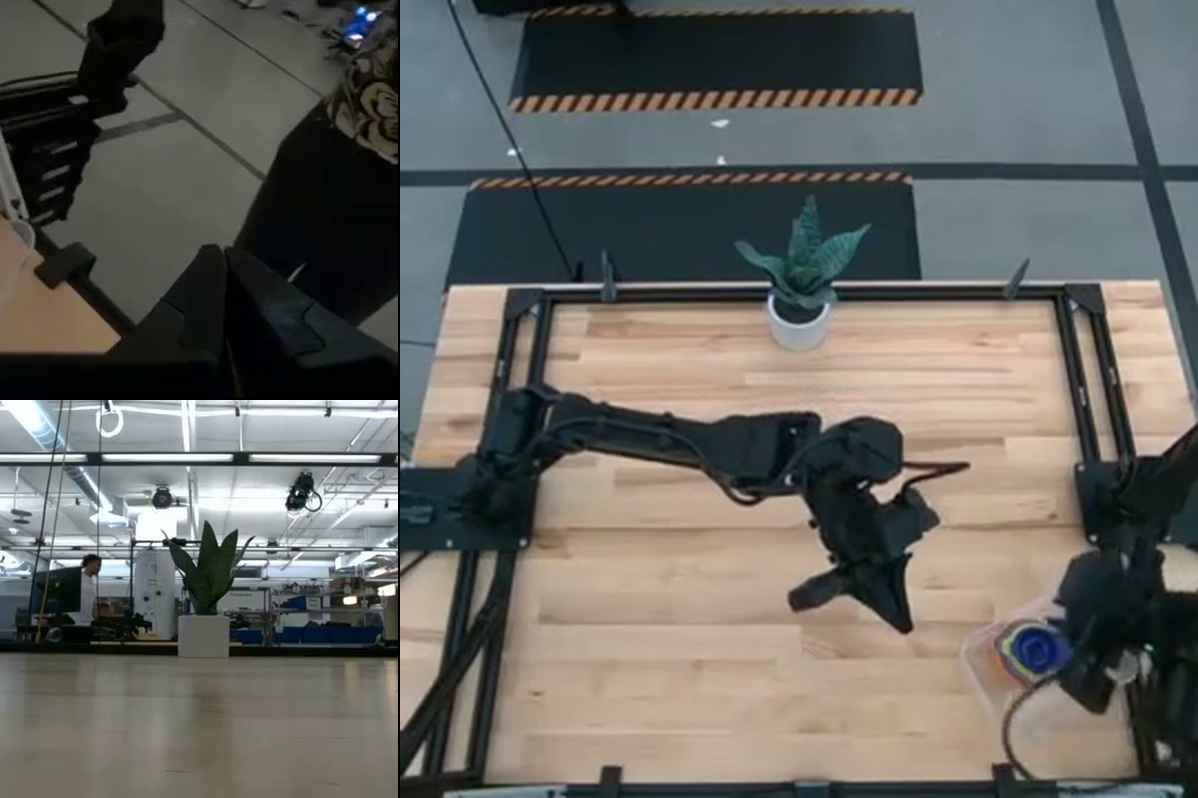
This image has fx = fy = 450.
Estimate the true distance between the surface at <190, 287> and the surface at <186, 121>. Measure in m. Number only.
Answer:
2.55
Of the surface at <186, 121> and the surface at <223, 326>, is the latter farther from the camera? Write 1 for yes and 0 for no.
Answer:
0
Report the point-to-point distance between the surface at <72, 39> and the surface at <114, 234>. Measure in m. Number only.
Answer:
1.59
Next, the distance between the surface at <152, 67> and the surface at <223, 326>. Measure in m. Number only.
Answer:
3.01
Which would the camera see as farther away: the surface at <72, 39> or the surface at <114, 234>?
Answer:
surface at <72, 39>
